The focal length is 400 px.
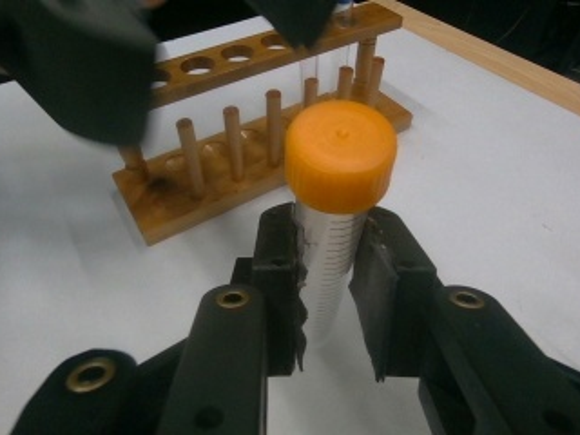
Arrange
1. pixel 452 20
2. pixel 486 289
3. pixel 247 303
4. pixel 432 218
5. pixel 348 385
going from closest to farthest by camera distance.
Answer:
pixel 247 303, pixel 348 385, pixel 486 289, pixel 432 218, pixel 452 20

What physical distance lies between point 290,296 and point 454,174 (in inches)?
10.63

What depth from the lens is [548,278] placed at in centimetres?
24.6

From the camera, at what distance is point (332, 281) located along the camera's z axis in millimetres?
98

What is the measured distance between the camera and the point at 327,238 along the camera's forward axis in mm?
84

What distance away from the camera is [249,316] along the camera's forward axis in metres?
0.065

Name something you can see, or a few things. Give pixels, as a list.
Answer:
- upright orange-capped tube [336, 191]
- orange screw cap [339, 153]
- clear plastic tube [330, 263]

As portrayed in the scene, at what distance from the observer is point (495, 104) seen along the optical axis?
1.229 feet

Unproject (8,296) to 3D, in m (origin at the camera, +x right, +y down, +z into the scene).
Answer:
(-0.171, 0.048, 0.236)

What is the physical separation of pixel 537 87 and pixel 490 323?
466 mm

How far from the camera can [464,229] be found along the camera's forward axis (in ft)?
0.893

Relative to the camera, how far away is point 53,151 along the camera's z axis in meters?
0.326

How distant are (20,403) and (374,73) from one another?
29.7 cm

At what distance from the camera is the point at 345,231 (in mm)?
82

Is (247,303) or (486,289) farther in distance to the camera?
(486,289)

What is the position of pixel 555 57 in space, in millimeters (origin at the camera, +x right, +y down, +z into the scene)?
(969, -586, 1432)

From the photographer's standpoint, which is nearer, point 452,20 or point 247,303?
point 247,303

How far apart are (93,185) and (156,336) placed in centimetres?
14.3
